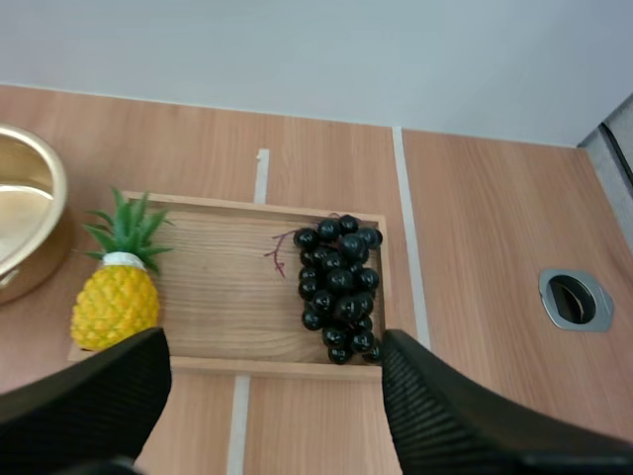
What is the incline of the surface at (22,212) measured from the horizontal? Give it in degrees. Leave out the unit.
11
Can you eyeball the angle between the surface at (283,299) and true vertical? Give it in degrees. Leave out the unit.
89
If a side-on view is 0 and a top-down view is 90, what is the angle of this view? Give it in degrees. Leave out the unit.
60
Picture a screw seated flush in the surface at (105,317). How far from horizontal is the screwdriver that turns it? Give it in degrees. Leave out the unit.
77
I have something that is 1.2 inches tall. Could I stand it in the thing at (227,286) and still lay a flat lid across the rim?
nope
